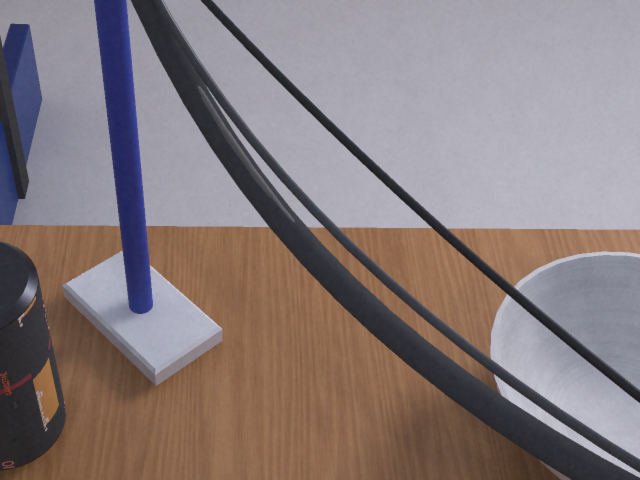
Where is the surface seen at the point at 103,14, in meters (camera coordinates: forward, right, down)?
(0.453, -0.101, -0.105)

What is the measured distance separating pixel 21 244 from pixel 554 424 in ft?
1.204

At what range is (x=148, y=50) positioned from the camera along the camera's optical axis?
2.425 metres

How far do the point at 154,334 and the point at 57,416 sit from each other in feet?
0.263

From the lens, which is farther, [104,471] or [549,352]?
[549,352]

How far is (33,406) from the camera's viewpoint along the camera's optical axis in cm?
51.2

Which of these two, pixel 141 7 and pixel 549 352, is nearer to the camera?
pixel 141 7

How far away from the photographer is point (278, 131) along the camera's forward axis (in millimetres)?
2233

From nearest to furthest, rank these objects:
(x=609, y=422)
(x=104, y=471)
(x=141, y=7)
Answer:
1. (x=141, y=7)
2. (x=104, y=471)
3. (x=609, y=422)

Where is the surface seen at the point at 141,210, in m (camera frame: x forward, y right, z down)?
(0.547, -0.100, -0.017)

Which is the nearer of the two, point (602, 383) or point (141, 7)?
point (141, 7)

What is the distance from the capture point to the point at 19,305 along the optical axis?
467 millimetres

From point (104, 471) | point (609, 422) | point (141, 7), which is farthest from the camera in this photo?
point (609, 422)

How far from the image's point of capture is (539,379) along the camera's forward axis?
1.946 feet

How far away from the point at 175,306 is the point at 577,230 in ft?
0.973

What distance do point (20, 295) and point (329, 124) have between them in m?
0.188

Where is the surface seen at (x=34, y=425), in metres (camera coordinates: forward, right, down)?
(0.522, -0.153, 0.099)

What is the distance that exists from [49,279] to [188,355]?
4.65 inches

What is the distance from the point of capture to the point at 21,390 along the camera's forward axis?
0.497 meters

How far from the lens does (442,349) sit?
0.619m

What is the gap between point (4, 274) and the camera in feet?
1.568

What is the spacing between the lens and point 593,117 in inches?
92.42

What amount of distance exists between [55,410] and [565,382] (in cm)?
30.4
